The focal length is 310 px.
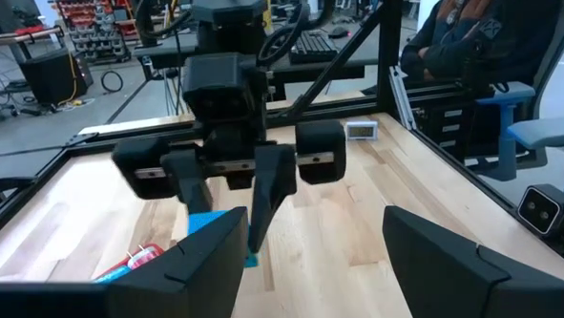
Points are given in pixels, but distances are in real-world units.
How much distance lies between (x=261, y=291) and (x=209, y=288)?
0.286 metres

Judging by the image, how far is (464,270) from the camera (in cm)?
6.3

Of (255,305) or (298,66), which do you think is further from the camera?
(298,66)

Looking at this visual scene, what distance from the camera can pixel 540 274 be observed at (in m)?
0.060

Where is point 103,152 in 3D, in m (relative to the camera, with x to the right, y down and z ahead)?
(-0.392, -0.015, 0.685)

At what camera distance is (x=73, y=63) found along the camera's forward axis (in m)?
3.942

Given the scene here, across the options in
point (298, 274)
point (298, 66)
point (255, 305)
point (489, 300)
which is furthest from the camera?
point (298, 66)

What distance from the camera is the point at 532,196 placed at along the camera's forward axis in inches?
13.98

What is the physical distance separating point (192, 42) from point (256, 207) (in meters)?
0.949

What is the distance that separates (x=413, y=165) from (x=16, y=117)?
184.17 inches

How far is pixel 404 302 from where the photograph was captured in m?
0.303

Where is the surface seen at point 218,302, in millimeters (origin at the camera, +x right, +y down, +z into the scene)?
(-16, 35, 75)

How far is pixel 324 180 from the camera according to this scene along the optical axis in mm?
273

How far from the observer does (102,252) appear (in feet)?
1.345

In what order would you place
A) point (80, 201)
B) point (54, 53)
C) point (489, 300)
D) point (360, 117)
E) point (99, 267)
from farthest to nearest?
point (54, 53)
point (360, 117)
point (80, 201)
point (99, 267)
point (489, 300)

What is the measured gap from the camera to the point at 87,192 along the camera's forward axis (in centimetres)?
54.6

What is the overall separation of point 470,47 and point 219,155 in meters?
0.785

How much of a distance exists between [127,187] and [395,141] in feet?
1.653

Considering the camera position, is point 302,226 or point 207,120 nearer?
point 207,120

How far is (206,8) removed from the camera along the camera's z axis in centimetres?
24.5

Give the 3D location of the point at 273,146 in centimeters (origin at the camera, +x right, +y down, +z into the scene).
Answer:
(-0.6, -0.9, 23.6)

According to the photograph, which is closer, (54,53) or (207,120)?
(207,120)

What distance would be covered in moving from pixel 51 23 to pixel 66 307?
581.7cm
